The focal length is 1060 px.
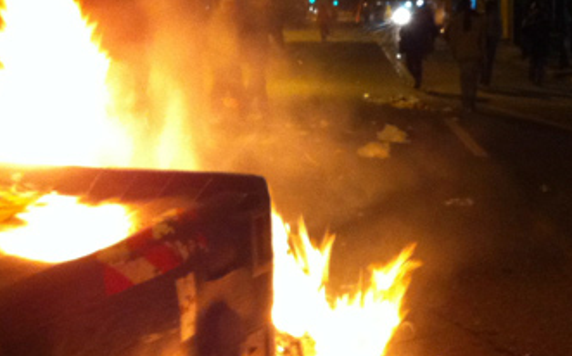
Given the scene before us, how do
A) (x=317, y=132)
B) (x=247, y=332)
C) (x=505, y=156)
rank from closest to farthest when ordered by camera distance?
(x=247, y=332) < (x=505, y=156) < (x=317, y=132)

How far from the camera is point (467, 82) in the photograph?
17789 millimetres

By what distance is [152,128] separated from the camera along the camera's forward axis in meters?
12.2

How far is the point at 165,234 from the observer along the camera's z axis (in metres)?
3.20

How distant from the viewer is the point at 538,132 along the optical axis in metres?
14.9

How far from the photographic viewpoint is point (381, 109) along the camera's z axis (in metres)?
18.3

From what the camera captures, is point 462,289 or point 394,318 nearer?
point 394,318

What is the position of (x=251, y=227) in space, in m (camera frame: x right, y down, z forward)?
(-0.11, 0.16, 3.51)

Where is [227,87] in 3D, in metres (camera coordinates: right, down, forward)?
(-0.82, -1.27, 14.89)

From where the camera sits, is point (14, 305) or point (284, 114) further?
point (284, 114)

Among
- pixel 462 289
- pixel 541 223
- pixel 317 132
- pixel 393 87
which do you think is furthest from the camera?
pixel 393 87

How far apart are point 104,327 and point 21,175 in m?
1.47

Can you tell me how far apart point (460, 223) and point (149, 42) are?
28.5 feet

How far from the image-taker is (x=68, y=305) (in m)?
2.86

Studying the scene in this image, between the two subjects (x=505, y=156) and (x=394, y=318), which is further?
(x=505, y=156)

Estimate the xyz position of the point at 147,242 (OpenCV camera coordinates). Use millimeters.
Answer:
(-409, 191, 3137)

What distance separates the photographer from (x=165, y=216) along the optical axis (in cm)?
328

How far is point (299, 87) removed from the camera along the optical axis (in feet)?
77.6

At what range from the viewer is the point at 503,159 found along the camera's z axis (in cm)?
1232

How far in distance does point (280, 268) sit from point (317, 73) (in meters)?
24.0

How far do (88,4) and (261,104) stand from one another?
198 inches

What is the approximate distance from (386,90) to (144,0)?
5726 mm

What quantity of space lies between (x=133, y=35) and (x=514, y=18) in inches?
1338
